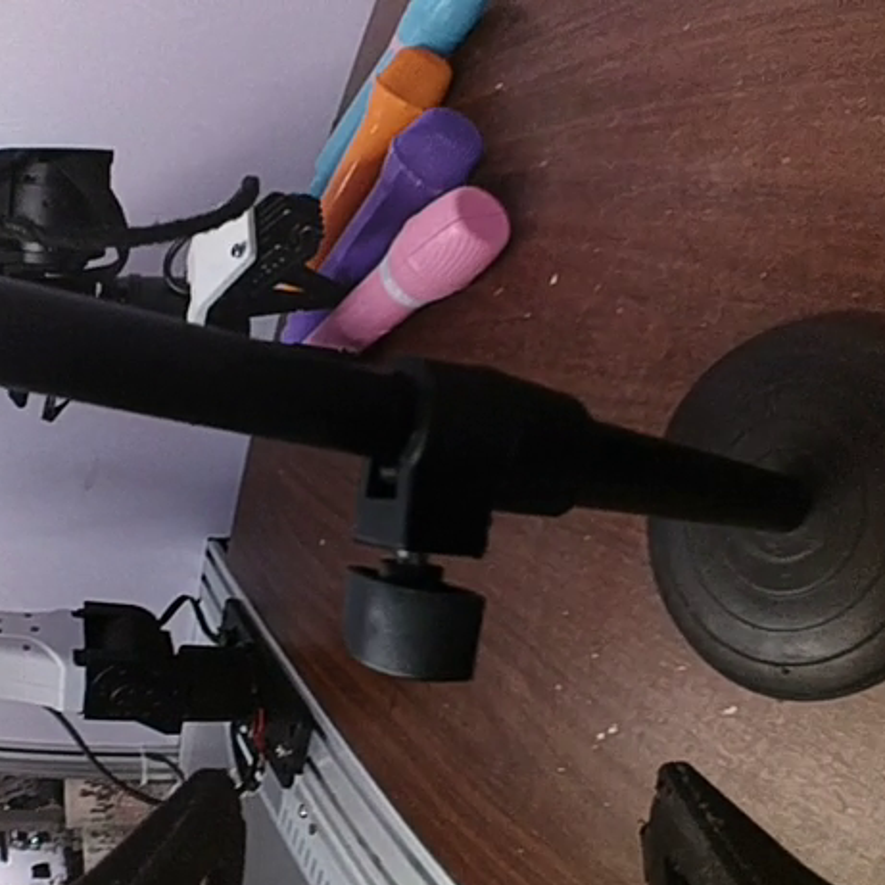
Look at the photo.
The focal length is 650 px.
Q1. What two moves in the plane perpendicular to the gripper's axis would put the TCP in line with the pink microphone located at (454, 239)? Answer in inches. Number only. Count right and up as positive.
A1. [0.3, 2.5]

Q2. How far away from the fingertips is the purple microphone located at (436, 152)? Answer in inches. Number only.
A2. 12.5

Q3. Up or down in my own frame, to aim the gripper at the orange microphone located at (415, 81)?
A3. up

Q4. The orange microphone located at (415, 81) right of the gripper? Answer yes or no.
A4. no

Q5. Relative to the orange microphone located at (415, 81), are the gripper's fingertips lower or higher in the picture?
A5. lower

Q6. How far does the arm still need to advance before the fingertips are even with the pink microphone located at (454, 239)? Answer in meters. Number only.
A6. 0.244

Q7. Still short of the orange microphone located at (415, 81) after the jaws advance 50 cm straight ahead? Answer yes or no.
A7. no

